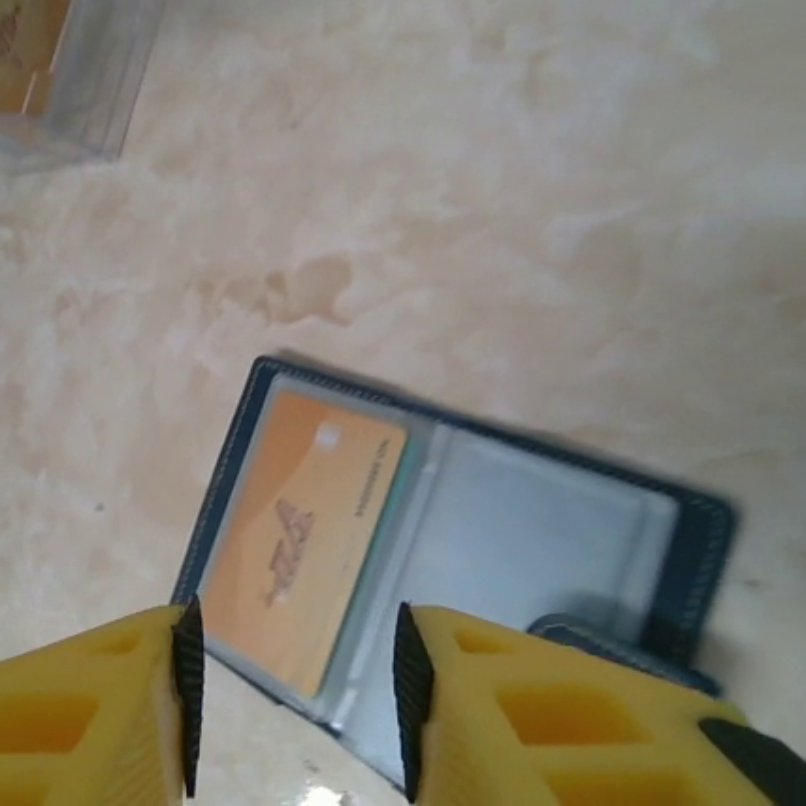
Prompt: Would a straight-line move of 6.3 centimeters from the gripper's fingertips be too short to reach the orange credit card seen at [296, 537]?
1) No
2) Yes
Response: 2)

Prompt: Horizontal direction for moving the navy-blue bifold card holder seen at [509, 528] to the orange credit card seen at [296, 537]? (left/right)
1) right
2) left
Response: 2)

